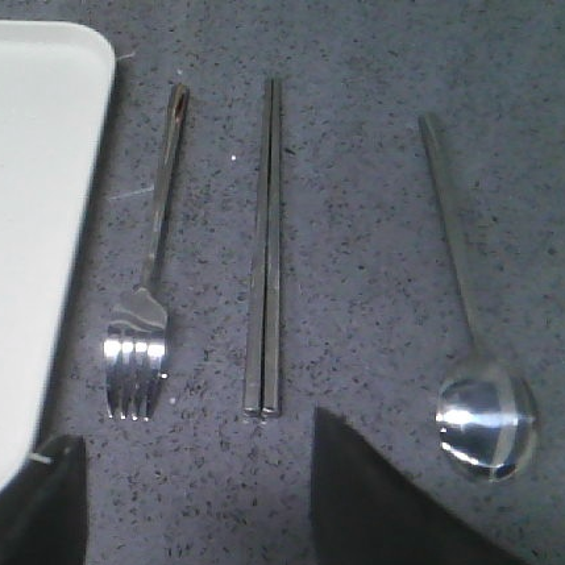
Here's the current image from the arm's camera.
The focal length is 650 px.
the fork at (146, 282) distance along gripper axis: 0.168 meters
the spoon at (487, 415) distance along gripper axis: 0.118 meters
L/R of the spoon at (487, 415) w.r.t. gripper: right
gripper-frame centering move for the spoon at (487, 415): right: 0.108 meters / down: 0.056 meters
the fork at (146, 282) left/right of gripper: left
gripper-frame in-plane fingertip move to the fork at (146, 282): left: 0.023 meters / down: 0.020 meters
